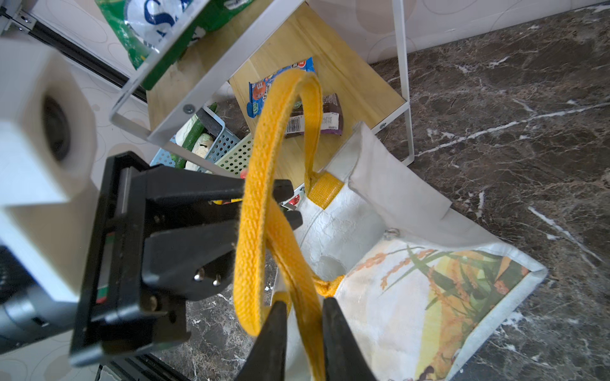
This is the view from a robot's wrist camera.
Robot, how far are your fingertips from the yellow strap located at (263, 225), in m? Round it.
Around 0.04 meters to the yellow strap located at (263, 225).

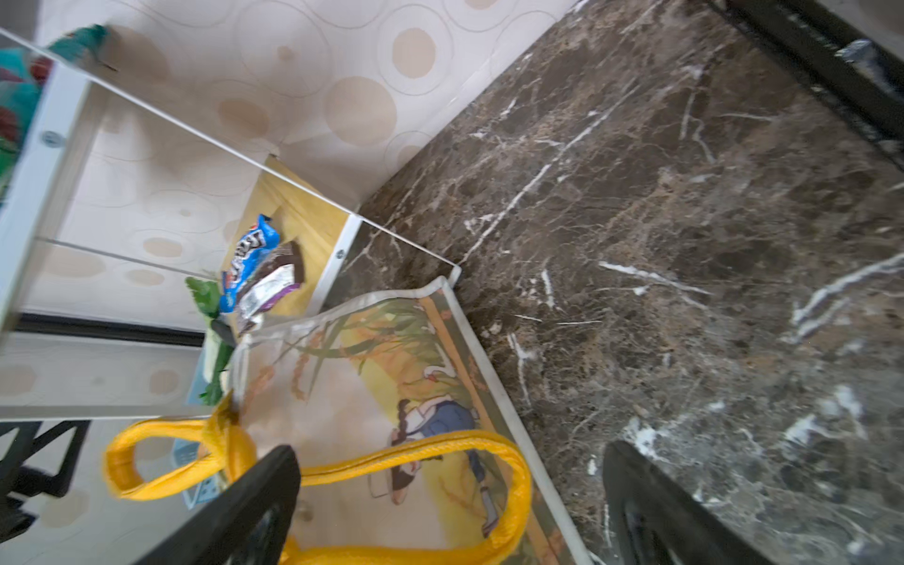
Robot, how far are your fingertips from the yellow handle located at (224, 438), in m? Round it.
Around 0.20 meters to the yellow handle located at (224, 438).

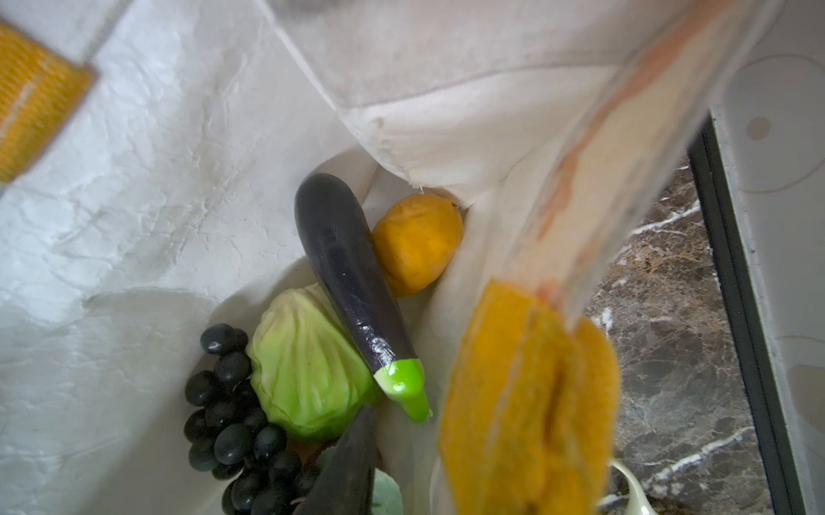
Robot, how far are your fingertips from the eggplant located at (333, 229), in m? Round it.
Around 0.08 meters to the eggplant located at (333, 229).

